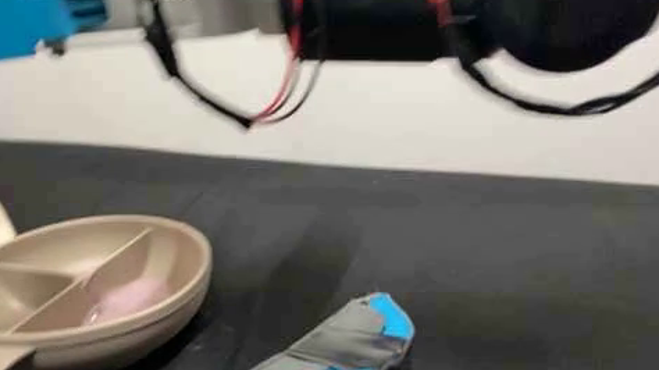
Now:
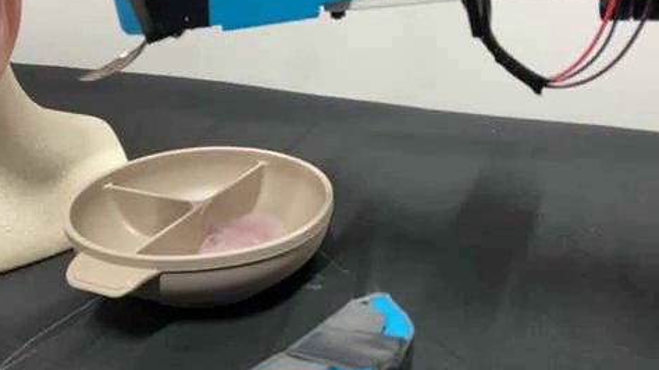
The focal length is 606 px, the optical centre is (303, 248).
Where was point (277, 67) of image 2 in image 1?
[169, 132]
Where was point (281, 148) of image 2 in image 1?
[172, 211]
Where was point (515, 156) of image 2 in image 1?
[386, 208]
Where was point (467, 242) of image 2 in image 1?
[339, 293]
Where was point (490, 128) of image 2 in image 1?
[366, 182]
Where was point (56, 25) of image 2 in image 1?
out of view
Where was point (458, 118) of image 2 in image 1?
[338, 174]
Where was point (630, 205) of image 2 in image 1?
[482, 248]
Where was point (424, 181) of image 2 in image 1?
[304, 236]
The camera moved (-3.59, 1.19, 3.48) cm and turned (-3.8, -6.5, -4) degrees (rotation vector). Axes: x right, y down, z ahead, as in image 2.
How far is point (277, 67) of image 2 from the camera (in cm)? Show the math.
In image 1: (169, 132)
Lens distortion: small
Without the rotation = (169, 132) rotated by (3.8, 6.5, 4) degrees = (248, 85)
Disparity in x = 248 - 277 = -29 px
Pixels from centre = 248 - 303 = -55 px
Depth = (focal length * move right - pixels from centre * move ahead) / disparity = (606 * (-3.59) - (-55) * 3.48) / (-29) = (-2175.54 - (-191.4)) / (-29) = -1984.14 / (-29) = 68.4 cm
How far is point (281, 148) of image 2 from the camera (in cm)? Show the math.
In image 1: (172, 211)
Lens distortion: small
Without the rotation = (172, 211) rotated by (3.8, 6.5, 4) degrees = (246, 165)
Disparity in x = 246 - 281 = -35 px
Pixels from centre = 246 - 303 = -57 px
Depth = (focal length * move right - pixels from centre * move ahead) / disparity = (606 * (-3.59) - (-57) * 3.48) / (-35) = (-2175.54 - (-198.36)) / (-35) = -1977.18 / (-35) = 56.5 cm
